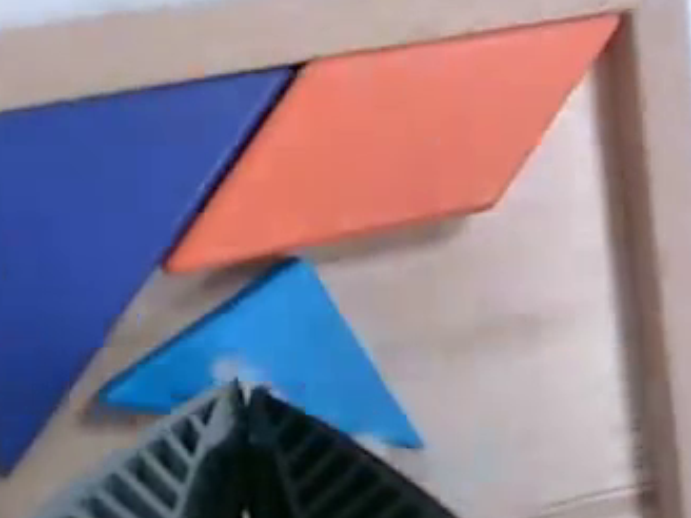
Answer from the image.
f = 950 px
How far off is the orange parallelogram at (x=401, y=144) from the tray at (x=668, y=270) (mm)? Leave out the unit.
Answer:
49
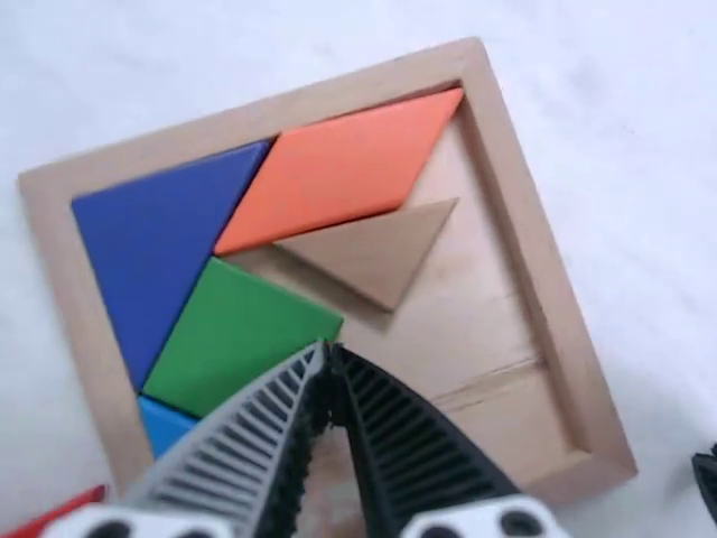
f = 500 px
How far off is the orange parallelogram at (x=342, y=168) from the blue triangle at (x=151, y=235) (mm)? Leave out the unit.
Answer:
52
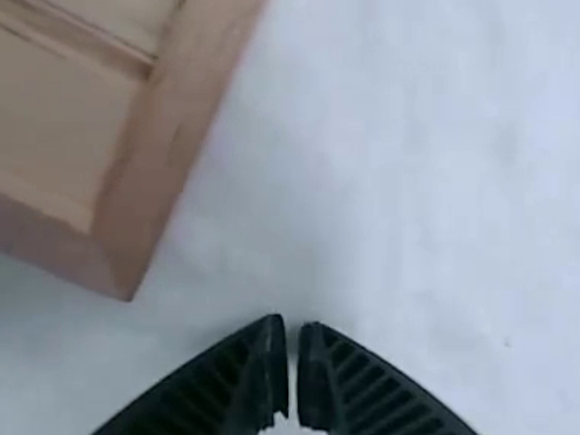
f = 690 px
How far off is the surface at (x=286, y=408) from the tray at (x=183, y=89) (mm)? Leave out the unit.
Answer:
58
